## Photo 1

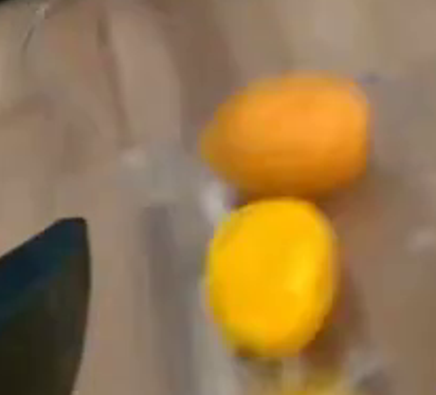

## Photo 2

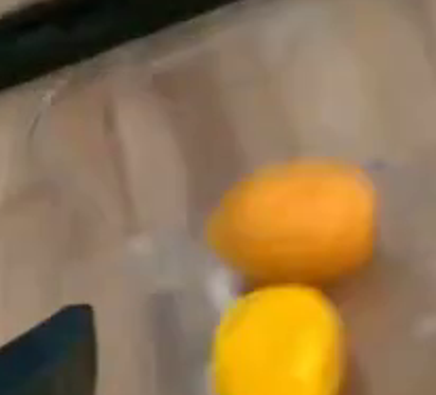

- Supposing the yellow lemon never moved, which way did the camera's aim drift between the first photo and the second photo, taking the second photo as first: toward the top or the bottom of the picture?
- the bottom
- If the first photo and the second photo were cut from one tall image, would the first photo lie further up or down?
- down
